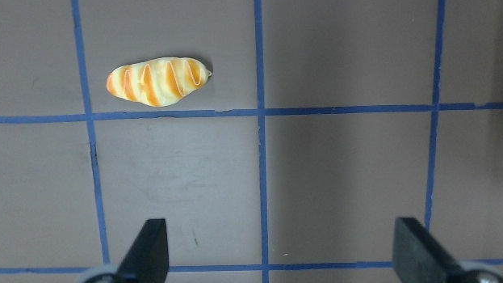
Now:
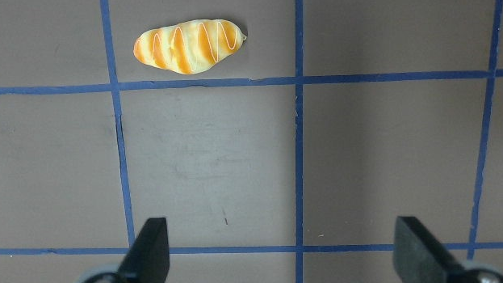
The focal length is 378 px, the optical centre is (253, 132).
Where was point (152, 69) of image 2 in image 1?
[123, 102]
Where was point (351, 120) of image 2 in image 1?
[310, 148]
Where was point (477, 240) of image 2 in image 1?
hidden
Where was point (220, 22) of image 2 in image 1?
[187, 60]
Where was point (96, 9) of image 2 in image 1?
[72, 46]
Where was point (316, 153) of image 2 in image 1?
[279, 178]
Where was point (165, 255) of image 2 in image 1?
on the gripper
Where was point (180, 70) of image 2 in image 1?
[149, 103]
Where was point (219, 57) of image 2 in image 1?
[185, 92]
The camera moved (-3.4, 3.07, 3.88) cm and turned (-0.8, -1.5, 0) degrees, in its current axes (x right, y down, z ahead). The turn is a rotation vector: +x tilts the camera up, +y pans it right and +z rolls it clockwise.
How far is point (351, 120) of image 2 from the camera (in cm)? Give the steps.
In image 1: (310, 148)
Lens distortion: small
With the camera's turn undone = (310, 148) rotated by (0.8, 1.5, 0) degrees = (320, 143)
Disparity in x = 320 - 351 = -31 px
Pixels from centre = 320 - 253 = 67 px
Depth = (focal length * move right - pixels from centre * move ahead) / disparity = (378 * (-3.4) - 67 * 3.88) / (-31) = (-1285.2 - 259.96) / (-31) = -1545.16 / (-31) = 49.8 cm
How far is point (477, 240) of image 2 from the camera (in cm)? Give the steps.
In image 1: hidden, so can't triangulate
Depth ~ 52.7 cm
